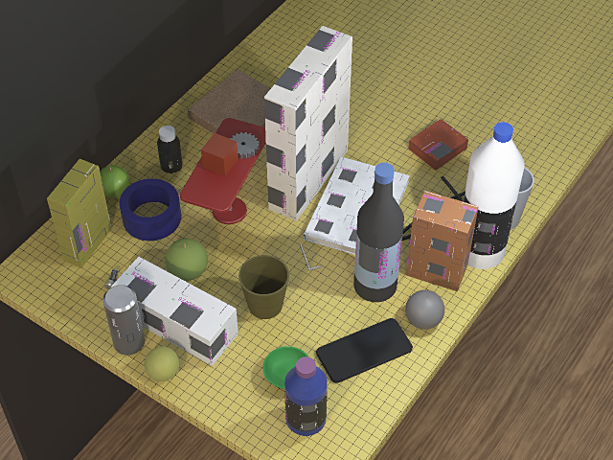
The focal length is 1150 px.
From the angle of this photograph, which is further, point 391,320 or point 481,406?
point 481,406

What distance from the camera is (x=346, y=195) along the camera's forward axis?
6.946ft

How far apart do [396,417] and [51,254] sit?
0.684 metres

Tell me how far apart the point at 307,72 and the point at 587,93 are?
679 mm

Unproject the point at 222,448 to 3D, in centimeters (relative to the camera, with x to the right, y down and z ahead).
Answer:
(-20.5, 53.3, 281.2)

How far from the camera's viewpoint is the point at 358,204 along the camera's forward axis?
2103mm

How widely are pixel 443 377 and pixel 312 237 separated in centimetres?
100.9

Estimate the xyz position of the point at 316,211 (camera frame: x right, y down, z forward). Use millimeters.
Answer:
(18, -34, 2093)

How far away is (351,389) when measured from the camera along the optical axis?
1878mm

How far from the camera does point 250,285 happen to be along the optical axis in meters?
1.969

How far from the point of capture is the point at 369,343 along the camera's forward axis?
192.4 centimetres

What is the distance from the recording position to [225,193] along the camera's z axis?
1964 mm

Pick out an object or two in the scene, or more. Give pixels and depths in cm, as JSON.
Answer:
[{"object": "can", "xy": [124, 319], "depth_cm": 183.4}]

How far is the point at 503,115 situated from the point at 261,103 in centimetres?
47.7

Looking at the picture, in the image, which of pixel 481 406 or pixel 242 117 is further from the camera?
pixel 481 406

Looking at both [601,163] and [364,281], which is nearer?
[364,281]

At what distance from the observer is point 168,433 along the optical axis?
2.837m

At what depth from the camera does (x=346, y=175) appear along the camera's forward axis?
7.043 feet
